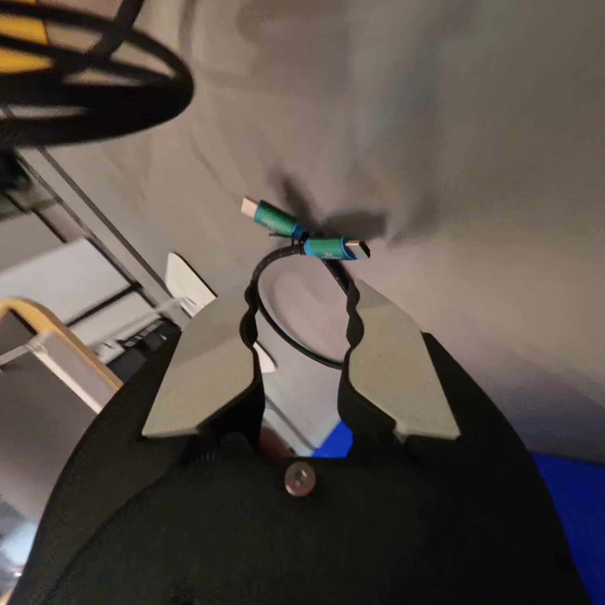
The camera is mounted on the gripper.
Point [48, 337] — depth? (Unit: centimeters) 27.9 centimeters
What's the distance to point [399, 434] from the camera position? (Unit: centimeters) 6.1 centimeters
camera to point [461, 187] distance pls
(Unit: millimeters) 107 millimeters
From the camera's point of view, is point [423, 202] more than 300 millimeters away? Nope
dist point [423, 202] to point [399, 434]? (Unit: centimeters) 10.4 centimeters
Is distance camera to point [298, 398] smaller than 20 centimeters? Nope
